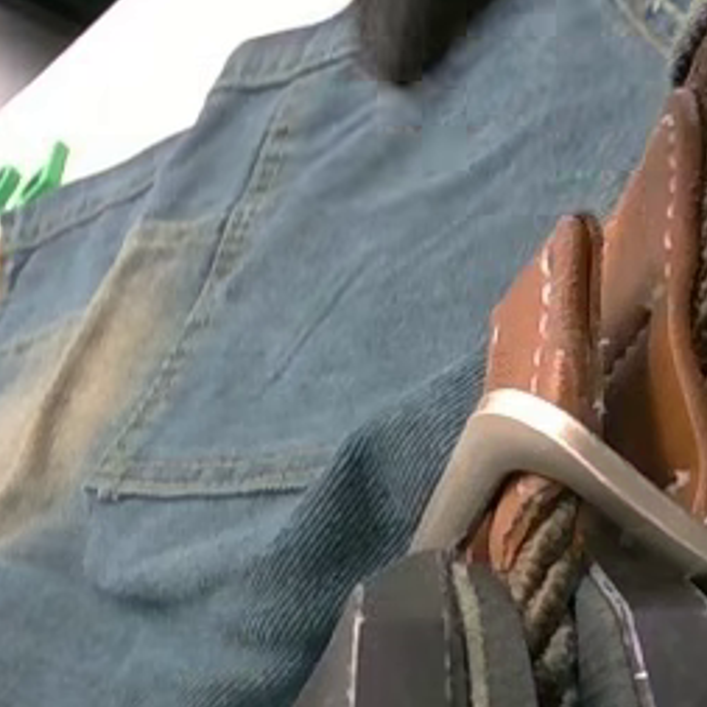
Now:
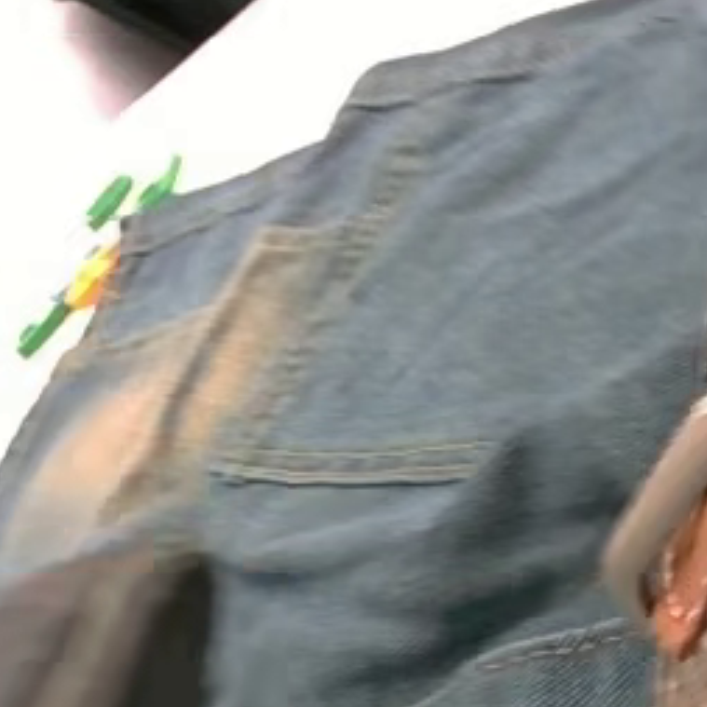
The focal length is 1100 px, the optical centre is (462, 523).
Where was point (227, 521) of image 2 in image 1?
[100, 540]
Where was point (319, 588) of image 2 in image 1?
[184, 614]
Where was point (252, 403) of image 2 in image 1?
[128, 412]
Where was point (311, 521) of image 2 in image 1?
[184, 540]
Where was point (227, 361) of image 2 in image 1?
[103, 368]
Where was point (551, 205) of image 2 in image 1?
[424, 189]
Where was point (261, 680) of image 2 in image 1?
out of view
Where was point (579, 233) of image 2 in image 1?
[451, 218]
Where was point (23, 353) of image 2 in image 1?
out of view
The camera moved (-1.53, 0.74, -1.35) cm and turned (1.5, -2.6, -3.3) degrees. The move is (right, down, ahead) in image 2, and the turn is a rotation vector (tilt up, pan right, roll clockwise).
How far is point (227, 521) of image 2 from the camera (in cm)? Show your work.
In image 1: (100, 540)
Lens distortion: small
Corrected for the turn = (100, 540) rotated by (-1.5, 2.6, 3.3) degrees = (153, 549)
Shift in x = 153 - 227 = -74 px
Pixels from centre = 153 - 462 = -309 px
Depth = (focal length * move right - pixels from centre * move ahead) / shift = (1100 * (-1.53) - (-309) * (-1.35)) / (-74) = (-1683 - 417.15) / (-74) = -2100.15 / (-74) = 28.4 cm
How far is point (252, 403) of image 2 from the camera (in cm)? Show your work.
In image 1: (128, 412)
Lens distortion: small
Corrected for the turn = (128, 412) rotated by (-1.5, 2.6, 3.3) degrees = (189, 425)
Shift in x = 189 - 252 = -63 px
Pixels from centre = 189 - 462 = -273 px
Depth = (focal length * move right - pixels from centre * move ahead) / shift = (1100 * (-1.53) - (-273) * (-1.35)) / (-63) = (-1683 - 368.55) / (-63) = -2051.55 / (-63) = 32.6 cm
